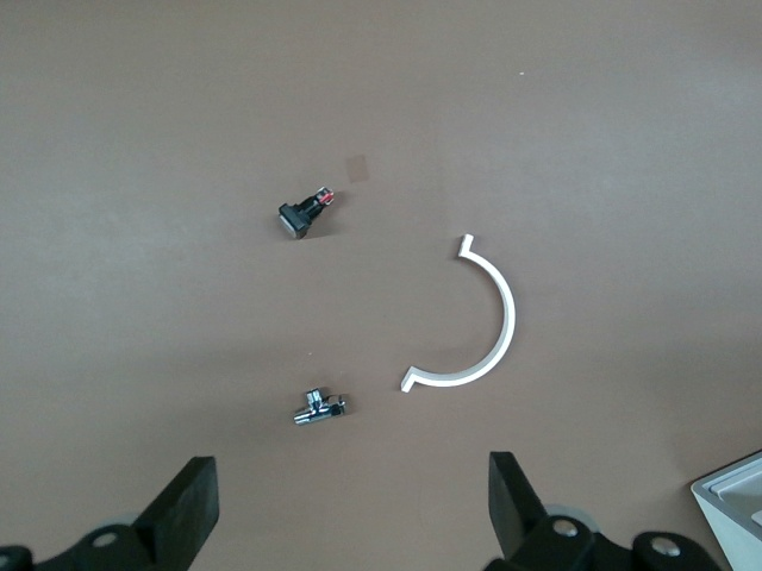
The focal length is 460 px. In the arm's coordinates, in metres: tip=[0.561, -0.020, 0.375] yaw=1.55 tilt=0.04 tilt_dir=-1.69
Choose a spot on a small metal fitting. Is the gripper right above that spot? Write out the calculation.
Small metal fitting: at (322, 407)
Going straight down, the gripper lands at: (388, 316)
Gap right in the image ~ -0.079 m
Gap up in the image ~ -0.103 m
Image right, in the arm's axes = (cos(yaw), sin(yaw)) = (cos(1.55), sin(1.55)) = (0.021, 1.000)
Image up, in the arm's axes = (-sin(yaw), cos(yaw)) = (-1.000, 0.021)
Move = gap right * image right + gap up * image up = -0.079 * (0.021, 1.000) + (-0.103) * (-1.000, 0.021) = (0.101, -0.081) m
Target = tip + move = (0.561, -0.020) + (0.101, -0.081) = (0.662, -0.101) m
Length of the move = sqrt(0.101**2 + (-0.081)**2) = 0.129 m
Lined up (within 0.02 m)? 0.129 >= 0.02, so no
